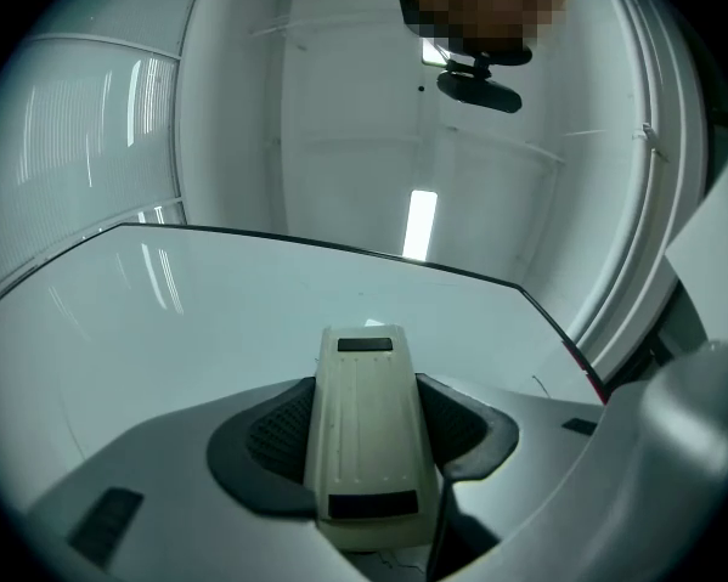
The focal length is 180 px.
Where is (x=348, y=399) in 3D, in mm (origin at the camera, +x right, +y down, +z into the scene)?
(-7, 51, 78)

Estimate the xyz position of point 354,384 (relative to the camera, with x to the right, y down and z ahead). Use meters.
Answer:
(-0.005, 0.046, 0.083)

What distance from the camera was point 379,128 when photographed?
4.333 ft

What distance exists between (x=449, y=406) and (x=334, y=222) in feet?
6.494

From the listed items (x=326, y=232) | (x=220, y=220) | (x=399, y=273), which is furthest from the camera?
(x=326, y=232)

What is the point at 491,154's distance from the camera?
1.326m

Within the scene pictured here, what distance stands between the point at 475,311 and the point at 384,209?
1758mm

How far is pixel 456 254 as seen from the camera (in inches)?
75.98

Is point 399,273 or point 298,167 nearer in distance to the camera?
point 399,273

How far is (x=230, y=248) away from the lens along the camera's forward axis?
0.823 feet

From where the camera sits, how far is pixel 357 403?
0.077 m

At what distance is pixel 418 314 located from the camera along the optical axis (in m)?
0.181

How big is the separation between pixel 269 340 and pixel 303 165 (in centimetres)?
200.9

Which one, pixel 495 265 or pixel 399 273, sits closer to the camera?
pixel 399 273

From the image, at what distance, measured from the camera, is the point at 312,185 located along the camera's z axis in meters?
1.664

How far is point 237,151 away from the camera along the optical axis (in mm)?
1207

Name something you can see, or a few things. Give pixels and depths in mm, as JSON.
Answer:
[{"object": "toy van", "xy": [368, 421], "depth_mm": 71}]

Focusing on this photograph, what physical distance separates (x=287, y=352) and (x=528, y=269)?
2.669 metres
